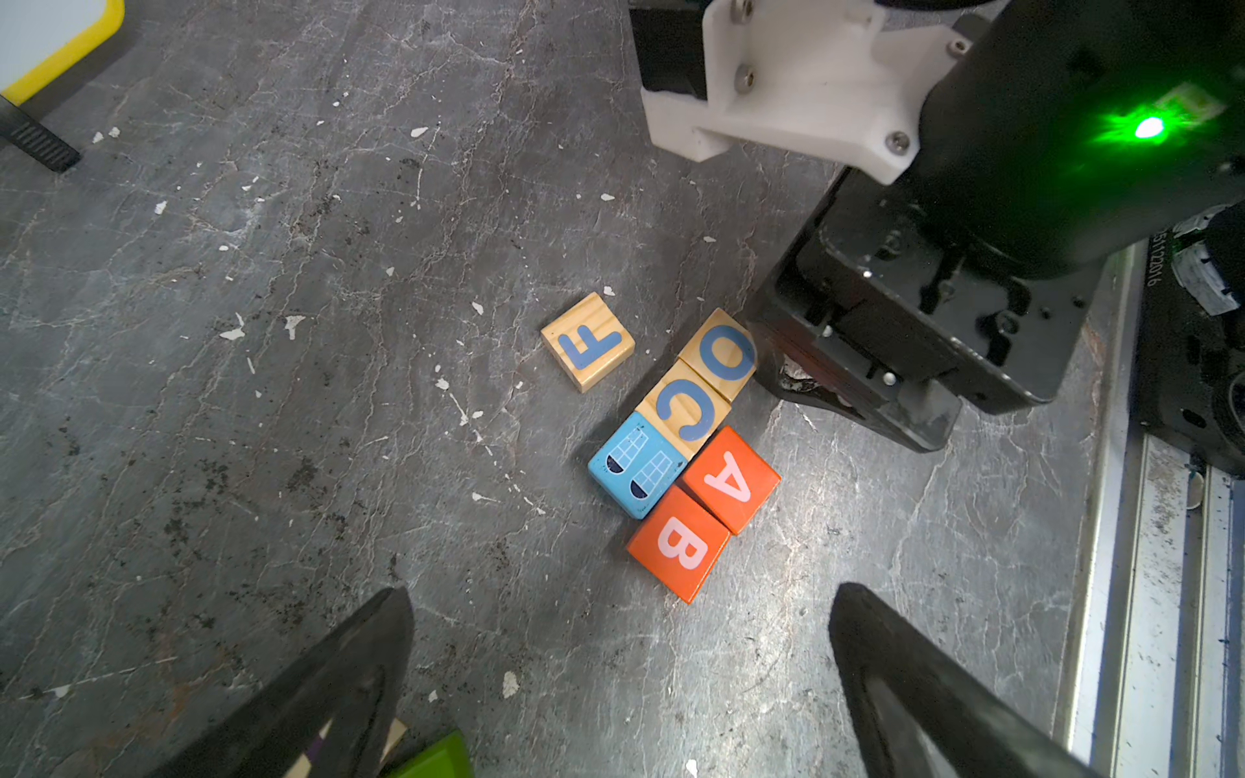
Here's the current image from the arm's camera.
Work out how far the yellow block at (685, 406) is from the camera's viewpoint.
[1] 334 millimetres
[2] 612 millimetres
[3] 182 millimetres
3
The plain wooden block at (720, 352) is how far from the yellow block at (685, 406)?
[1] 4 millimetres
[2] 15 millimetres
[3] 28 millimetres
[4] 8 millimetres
3
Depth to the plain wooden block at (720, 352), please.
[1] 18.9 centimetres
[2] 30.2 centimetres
1
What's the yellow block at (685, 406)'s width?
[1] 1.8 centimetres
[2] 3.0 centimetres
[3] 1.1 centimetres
2
